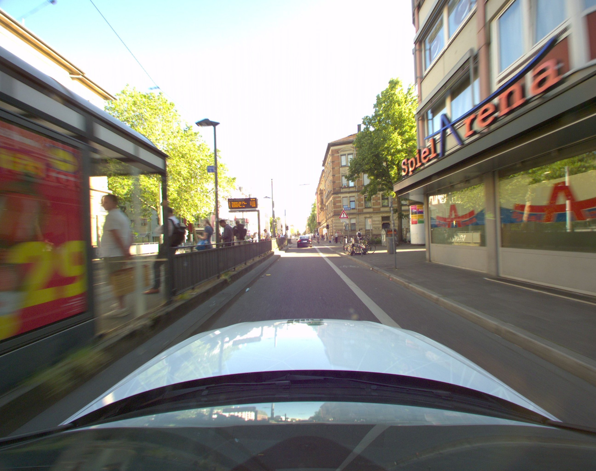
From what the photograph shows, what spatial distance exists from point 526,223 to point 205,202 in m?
39.2

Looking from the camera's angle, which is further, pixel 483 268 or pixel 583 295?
pixel 483 268

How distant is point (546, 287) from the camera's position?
191 inches

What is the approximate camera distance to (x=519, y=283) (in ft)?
17.5

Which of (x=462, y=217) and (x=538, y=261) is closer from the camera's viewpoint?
(x=538, y=261)

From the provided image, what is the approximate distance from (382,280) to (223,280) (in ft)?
16.2

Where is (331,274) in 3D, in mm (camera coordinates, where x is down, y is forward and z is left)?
(1534, 8678, -1156)

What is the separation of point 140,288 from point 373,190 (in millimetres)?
25743

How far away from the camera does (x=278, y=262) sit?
13.0m

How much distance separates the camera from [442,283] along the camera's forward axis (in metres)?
5.93

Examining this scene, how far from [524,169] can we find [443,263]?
3932mm

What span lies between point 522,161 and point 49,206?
867 cm

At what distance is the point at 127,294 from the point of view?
3386 millimetres

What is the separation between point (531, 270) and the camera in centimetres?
537

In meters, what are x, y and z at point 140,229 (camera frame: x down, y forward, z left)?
(-0.07, 3.23, 2.35)

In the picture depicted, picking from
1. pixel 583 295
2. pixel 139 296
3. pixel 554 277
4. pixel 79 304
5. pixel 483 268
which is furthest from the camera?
pixel 483 268

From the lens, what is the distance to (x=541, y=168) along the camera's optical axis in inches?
239

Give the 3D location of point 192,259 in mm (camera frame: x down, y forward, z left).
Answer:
(534, 4681, 2301)

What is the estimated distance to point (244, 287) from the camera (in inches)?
246

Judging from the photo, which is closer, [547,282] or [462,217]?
[547,282]

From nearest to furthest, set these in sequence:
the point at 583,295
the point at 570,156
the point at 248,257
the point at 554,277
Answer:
the point at 583,295 → the point at 554,277 → the point at 570,156 → the point at 248,257

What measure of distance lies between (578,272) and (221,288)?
7.77 meters

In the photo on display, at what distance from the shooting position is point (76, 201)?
2301 mm
